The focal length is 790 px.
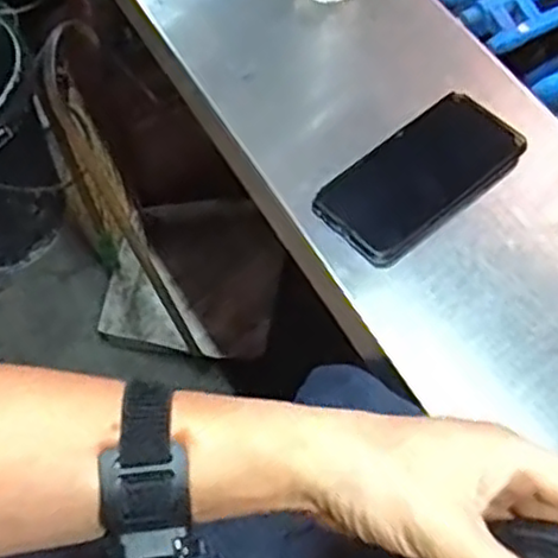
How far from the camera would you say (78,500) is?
1.032ft

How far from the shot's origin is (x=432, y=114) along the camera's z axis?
65.1 cm

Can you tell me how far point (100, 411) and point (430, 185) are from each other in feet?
1.207

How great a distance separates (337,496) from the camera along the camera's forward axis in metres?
0.318

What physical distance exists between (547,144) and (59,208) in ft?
3.245

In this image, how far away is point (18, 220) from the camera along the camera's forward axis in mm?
1348

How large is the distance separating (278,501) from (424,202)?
327 millimetres

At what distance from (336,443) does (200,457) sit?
2.19 inches

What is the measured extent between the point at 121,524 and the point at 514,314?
0.345m

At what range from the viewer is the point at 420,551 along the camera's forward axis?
30.4 cm

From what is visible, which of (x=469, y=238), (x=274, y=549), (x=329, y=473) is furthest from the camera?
(x=469, y=238)

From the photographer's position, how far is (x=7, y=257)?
4.734 ft

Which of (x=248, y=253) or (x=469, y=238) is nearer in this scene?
(x=469, y=238)

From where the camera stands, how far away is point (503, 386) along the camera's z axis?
534 mm

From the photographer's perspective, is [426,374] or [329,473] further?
[426,374]

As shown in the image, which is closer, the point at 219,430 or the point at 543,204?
the point at 219,430

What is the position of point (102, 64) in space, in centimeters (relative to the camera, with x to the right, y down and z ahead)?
(-30.3, -36.8, 135.8)

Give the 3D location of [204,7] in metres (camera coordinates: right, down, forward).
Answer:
(-0.069, -0.249, 0.734)

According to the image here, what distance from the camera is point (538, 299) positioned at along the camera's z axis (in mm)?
573

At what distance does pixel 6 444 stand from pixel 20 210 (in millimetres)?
1083

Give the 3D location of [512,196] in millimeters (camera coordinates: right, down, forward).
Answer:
(177, -62, 622)

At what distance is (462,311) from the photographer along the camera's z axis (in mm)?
568

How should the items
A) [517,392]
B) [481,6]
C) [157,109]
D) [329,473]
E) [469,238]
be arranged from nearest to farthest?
[329,473], [517,392], [469,238], [481,6], [157,109]
